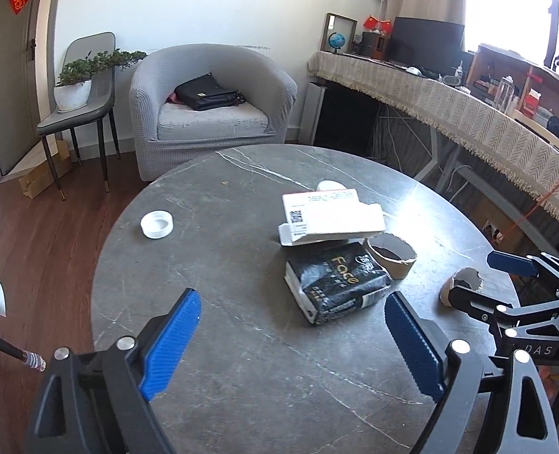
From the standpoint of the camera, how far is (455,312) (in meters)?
0.190

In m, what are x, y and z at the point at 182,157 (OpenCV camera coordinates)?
(-0.408, -0.290, 0.971)

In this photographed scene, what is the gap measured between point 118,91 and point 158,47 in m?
0.346

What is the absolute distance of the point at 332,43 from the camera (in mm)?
1300

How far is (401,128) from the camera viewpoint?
4.635ft

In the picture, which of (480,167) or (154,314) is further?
(480,167)

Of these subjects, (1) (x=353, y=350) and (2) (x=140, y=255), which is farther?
(2) (x=140, y=255)

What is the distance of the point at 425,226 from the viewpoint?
0.957 feet

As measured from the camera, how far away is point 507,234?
766mm

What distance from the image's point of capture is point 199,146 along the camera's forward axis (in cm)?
96.8

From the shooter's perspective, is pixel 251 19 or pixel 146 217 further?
pixel 251 19

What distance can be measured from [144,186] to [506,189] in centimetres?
169.0

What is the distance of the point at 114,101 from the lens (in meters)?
1.033

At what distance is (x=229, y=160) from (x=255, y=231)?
0.496 ft

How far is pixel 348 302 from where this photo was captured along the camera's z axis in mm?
170

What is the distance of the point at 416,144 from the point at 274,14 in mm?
1209

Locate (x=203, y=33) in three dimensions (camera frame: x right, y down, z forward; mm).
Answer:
(-462, -1121, 1100)
